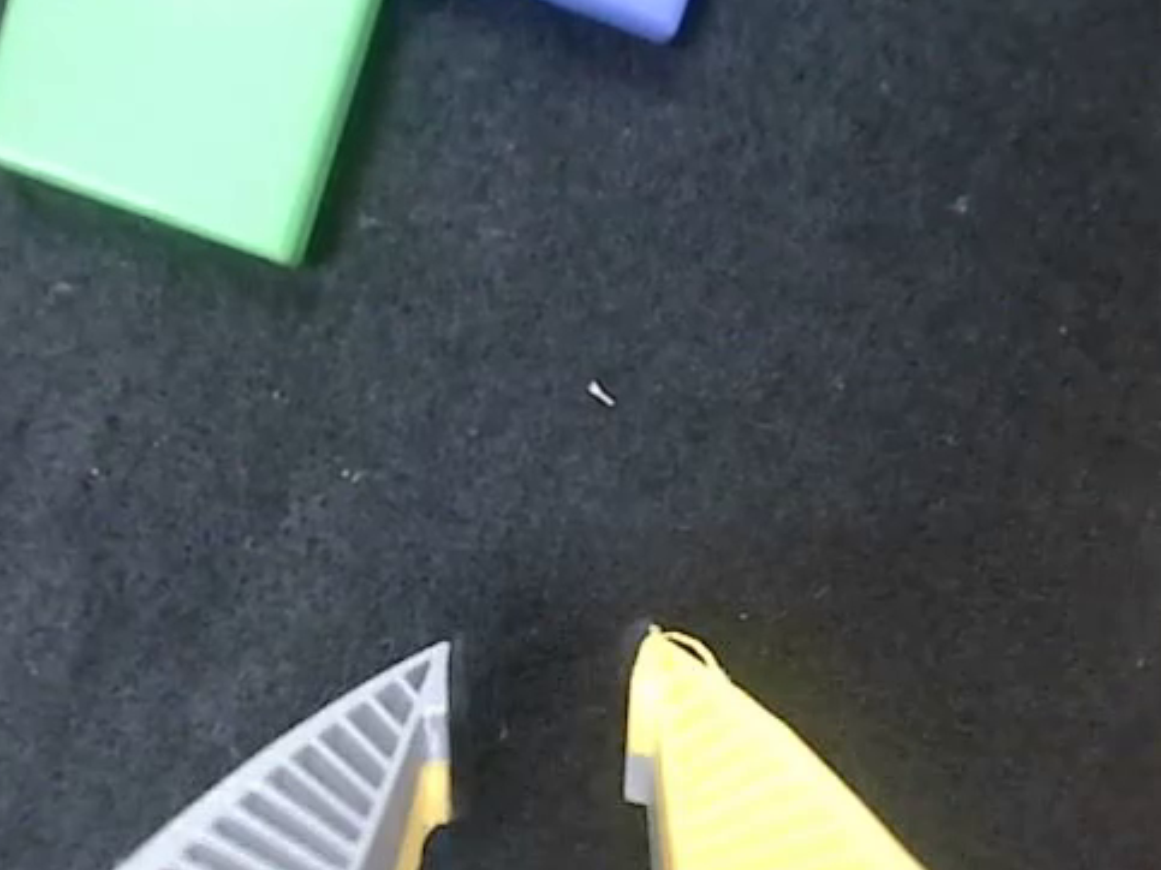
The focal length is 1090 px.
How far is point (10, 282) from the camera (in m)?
0.13
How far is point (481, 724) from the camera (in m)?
0.14
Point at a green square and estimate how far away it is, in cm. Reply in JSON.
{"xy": [167, 82], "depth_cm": 11.8}
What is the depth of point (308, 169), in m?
0.12
